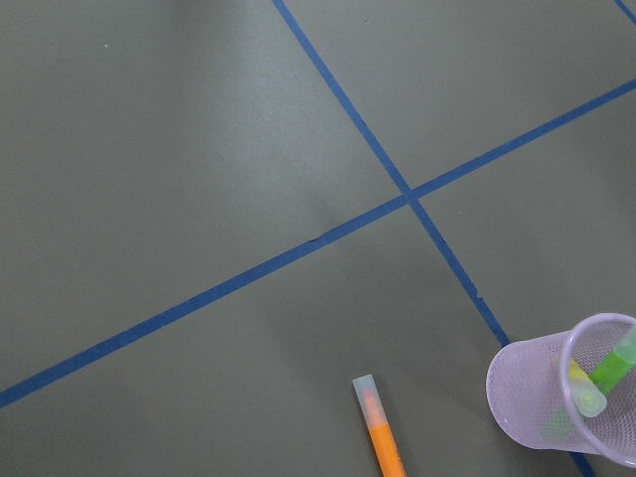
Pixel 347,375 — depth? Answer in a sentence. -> The camera is separated from pixel 347,375 by 35.0 cm.
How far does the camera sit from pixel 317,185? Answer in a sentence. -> Pixel 317,185 lies at roughly 40.1 cm from the camera.
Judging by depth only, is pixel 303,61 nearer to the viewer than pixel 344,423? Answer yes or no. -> No.
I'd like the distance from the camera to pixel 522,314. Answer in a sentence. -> From where the picture was taken, pixel 522,314 is about 39.3 cm away.
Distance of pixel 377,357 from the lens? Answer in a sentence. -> Relative to the camera, pixel 377,357 sits at a depth of 35.9 cm.
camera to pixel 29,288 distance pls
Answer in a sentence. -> The z-distance from the camera to pixel 29,288 is 33.2 cm.
